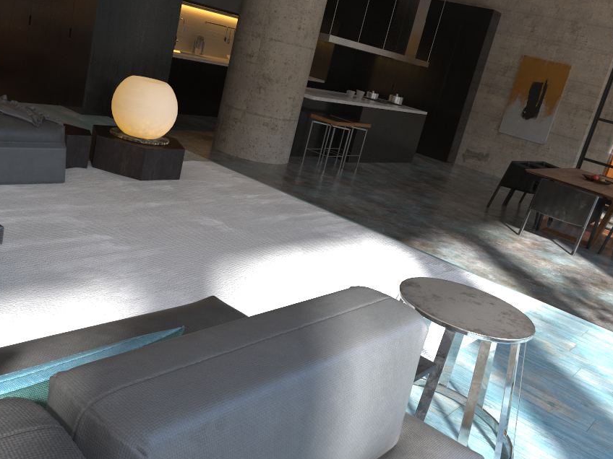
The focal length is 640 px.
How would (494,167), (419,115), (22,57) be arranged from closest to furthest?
1. (22,57)
2. (419,115)
3. (494,167)

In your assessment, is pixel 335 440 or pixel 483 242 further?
pixel 483 242

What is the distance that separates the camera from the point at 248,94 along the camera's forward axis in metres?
8.17

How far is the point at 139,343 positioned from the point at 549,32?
12500 millimetres

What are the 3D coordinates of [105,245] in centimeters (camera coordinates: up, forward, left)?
(-8, 312, 99)

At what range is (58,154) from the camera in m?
3.81

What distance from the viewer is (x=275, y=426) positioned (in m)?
0.95

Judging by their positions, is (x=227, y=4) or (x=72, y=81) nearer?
(x=72, y=81)

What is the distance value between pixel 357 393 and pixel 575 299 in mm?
5339

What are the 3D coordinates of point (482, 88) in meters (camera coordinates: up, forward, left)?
(2.81, 12.84, -3.50)

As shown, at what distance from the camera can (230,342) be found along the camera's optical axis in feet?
3.35

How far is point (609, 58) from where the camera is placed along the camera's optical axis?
11.4 meters

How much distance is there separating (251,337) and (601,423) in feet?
6.96

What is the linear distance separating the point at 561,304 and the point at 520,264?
3.43ft

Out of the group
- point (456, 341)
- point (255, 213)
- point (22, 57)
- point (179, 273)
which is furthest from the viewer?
point (22, 57)

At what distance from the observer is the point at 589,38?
1161 centimetres

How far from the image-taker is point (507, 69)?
12.5 meters

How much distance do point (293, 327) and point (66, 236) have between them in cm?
228

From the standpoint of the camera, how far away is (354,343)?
1151mm

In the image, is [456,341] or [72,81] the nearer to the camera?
[456,341]

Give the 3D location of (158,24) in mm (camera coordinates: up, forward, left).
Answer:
(2087, 6492, 1506)

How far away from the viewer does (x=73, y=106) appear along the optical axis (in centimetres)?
623

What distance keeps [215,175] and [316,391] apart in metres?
4.15
